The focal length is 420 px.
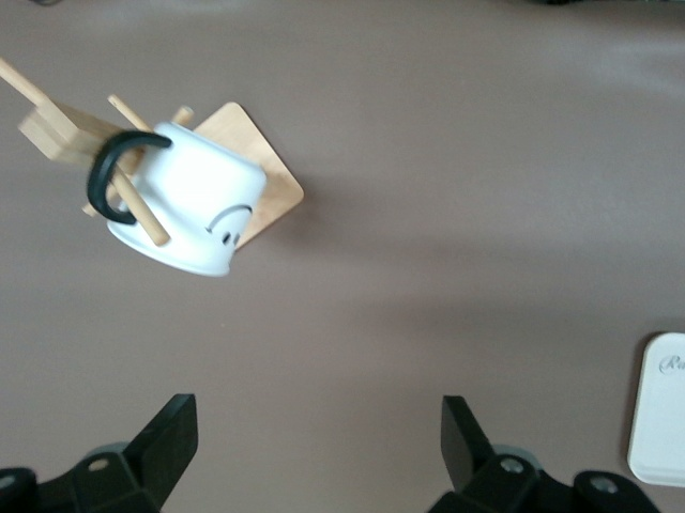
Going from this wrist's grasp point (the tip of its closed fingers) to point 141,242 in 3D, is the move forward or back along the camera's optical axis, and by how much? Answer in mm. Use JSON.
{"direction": "forward", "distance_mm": 104}

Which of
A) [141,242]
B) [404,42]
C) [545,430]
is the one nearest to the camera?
[141,242]

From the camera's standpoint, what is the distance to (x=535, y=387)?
58.6 centimetres

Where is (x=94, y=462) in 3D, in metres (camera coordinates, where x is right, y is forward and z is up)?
(-0.065, 0.107, -0.052)

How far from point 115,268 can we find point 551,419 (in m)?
0.658

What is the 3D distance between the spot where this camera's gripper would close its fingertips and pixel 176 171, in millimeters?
193

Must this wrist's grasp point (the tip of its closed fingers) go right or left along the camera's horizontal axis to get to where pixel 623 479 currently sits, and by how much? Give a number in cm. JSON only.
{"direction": "right", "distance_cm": 7.7}

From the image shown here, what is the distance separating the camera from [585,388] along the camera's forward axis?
1.919 ft

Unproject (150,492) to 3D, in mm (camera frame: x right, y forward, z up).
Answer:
(-56, 117, -66)

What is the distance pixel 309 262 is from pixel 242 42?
310mm

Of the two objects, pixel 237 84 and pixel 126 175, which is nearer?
pixel 126 175

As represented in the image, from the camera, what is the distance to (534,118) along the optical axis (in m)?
0.556

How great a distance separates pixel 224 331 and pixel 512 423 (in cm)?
43.2

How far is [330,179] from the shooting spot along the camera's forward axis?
56.7cm

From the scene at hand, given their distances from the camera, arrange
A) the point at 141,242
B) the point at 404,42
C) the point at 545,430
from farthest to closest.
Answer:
the point at 545,430 > the point at 404,42 > the point at 141,242

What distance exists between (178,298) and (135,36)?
36.1 cm

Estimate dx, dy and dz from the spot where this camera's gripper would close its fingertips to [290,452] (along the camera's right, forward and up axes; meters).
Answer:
(-0.070, 0.436, -0.217)

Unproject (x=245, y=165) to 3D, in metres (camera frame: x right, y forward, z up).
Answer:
(-0.070, 0.290, 0.067)

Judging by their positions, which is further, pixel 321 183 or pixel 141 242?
pixel 321 183

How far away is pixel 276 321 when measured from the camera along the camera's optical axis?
585 mm

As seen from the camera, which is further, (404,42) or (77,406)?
(77,406)

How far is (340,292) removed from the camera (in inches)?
22.82

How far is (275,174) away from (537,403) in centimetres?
48.9

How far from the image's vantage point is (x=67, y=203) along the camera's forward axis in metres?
0.576

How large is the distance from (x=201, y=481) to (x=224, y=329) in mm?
232

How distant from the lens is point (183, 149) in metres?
0.276

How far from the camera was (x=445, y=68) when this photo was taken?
552mm
